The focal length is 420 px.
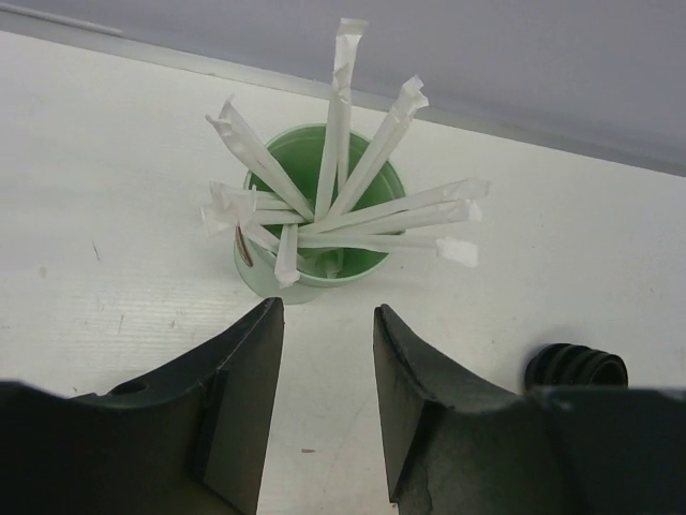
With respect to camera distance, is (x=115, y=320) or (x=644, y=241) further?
(x=644, y=241)

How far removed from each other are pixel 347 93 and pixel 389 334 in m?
0.17

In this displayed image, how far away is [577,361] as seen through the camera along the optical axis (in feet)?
1.33

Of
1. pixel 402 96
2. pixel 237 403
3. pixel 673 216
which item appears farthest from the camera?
pixel 673 216

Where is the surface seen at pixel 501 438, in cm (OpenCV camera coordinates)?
(1.5, 1.6, 3.9)

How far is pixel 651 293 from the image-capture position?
0.53m

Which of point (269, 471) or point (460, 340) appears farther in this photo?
point (460, 340)

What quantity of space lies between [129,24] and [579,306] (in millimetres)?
568

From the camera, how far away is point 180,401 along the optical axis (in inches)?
2.49

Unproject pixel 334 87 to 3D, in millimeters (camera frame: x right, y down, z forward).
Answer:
(-3, -99, 238)

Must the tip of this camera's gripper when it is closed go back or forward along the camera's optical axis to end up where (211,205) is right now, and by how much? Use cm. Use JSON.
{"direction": "forward", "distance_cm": 5.2}

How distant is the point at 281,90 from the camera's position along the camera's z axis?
0.45 m

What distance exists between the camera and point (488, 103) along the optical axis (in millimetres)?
492

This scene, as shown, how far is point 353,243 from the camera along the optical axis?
282 mm

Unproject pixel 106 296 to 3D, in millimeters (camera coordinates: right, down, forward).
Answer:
(-202, 30, 361)

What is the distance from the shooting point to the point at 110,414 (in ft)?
0.14

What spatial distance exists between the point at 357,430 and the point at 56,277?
0.981 ft

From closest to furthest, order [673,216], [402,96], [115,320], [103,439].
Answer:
[103,439] < [402,96] < [115,320] < [673,216]

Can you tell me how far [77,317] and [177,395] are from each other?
0.35m

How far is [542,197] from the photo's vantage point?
510 mm

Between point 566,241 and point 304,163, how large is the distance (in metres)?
0.37

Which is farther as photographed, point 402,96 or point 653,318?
point 653,318

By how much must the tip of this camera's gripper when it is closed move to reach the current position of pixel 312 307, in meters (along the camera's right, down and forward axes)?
(-0.022, 0.026, 0.259)

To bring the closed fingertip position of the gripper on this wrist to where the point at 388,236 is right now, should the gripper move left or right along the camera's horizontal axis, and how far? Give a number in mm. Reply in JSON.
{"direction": "right", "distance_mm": 35}

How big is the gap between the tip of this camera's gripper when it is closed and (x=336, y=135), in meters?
0.15

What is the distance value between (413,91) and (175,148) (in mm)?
256

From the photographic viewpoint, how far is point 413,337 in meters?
0.11
